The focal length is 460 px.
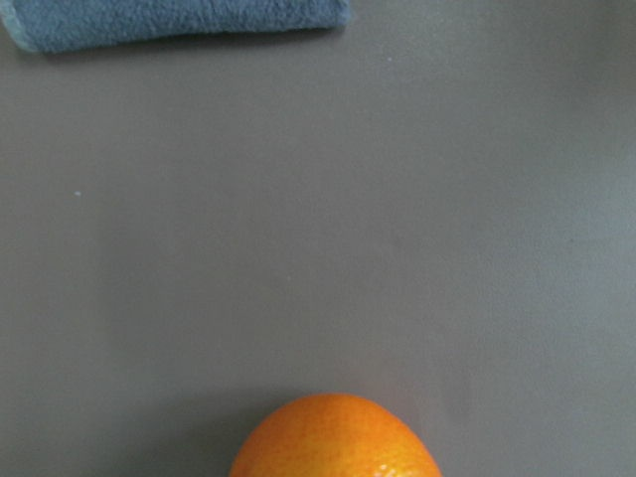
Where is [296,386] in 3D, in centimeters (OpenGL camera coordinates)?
(-0.9, -5.8, -17.9)

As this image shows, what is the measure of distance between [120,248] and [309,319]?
7.8 cm

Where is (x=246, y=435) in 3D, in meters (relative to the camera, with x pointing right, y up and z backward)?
(-0.028, -0.078, -0.180)

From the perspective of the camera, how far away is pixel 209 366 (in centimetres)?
18.0

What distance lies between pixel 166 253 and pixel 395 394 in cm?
10.4

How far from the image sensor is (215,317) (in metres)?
0.179

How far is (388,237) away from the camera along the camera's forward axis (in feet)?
0.580

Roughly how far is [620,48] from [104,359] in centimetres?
23.2

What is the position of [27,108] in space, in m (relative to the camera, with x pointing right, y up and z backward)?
(-0.113, 0.050, -0.178)

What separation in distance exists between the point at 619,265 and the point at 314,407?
0.127 meters

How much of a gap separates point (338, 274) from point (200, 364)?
0.211ft

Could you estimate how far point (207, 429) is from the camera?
18.1 cm

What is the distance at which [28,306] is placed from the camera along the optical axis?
0.592ft

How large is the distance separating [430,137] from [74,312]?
154mm

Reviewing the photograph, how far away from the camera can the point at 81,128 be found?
17.7cm

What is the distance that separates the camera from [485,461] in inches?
7.05

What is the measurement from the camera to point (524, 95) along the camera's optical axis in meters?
0.174

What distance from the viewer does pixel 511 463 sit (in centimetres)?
17.9
